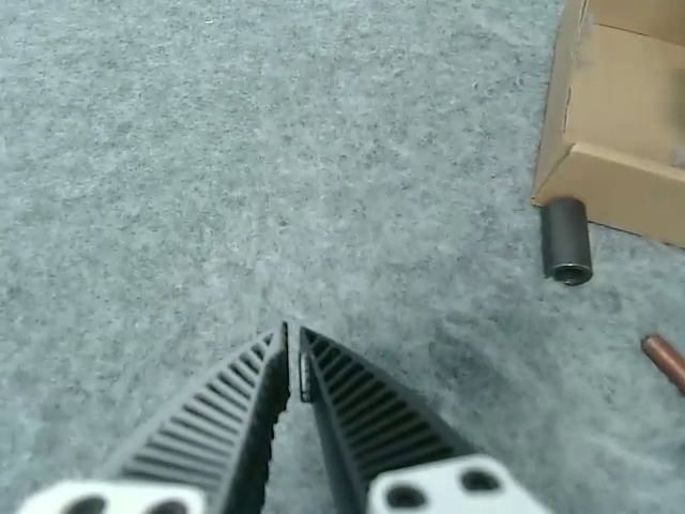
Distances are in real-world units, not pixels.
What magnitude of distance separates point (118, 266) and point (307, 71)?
0.13m

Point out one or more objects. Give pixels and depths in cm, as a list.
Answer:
- sleeve (566, 241): 19.8 cm

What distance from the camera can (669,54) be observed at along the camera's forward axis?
0.915ft

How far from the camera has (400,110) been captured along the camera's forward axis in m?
0.24

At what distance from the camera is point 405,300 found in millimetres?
195

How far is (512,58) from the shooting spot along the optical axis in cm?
26.2

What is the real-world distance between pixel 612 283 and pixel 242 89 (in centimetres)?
19.1

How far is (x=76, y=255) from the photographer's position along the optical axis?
20.2cm

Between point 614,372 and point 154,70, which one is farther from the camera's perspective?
point 154,70

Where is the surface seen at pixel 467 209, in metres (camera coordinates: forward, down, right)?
(0.217, -0.023, 0.057)

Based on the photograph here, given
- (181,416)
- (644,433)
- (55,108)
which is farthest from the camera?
(55,108)

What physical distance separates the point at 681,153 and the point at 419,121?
134 mm

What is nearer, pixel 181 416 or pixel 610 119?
pixel 181 416

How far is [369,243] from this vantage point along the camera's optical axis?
0.20 meters

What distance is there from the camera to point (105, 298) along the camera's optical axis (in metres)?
0.19

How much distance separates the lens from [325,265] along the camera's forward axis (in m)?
0.20

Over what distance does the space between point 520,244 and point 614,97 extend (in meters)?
0.12

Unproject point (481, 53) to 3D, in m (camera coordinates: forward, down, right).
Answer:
(0.263, -0.112, 0.077)
